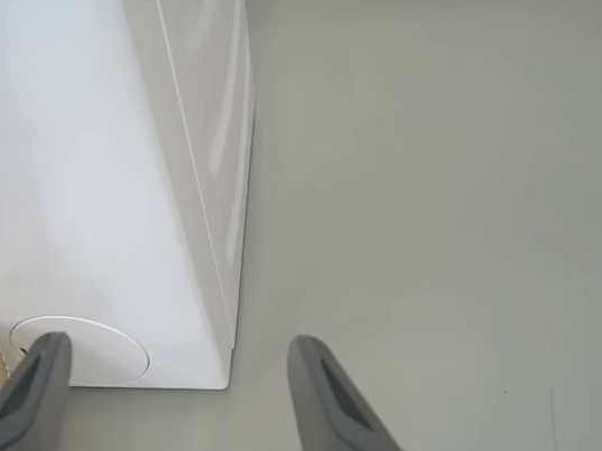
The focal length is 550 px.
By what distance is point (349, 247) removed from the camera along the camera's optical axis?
546 millimetres

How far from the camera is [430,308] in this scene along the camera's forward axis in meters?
0.498

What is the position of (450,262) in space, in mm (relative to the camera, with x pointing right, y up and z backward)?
(128, -34, -528)

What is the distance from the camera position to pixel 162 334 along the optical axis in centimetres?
36.2

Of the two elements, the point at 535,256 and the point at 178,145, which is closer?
the point at 178,145

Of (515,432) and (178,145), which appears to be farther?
(515,432)

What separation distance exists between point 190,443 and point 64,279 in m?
0.182

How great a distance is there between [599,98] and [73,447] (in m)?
0.632

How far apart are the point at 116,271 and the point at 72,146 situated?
94 mm

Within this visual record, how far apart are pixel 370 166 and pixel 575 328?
242 mm

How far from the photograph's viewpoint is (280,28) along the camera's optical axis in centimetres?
82.9

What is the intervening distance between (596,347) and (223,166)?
1.025 feet

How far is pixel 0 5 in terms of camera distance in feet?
0.624

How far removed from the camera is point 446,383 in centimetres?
45.0

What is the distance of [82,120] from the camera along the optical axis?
0.230m

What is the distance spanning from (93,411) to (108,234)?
0.225 metres

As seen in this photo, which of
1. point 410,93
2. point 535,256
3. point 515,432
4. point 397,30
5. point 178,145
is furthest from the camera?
point 397,30

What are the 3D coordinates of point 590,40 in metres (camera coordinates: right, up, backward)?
(0.328, 0.213, -0.739)

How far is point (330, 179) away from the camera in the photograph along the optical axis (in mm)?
608

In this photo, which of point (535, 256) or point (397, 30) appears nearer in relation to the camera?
point (535, 256)

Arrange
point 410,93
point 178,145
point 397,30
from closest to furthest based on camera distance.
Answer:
1. point 178,145
2. point 410,93
3. point 397,30

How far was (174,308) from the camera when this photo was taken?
0.340 meters

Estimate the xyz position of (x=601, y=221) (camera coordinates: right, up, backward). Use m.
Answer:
(0.257, 0.002, -0.552)
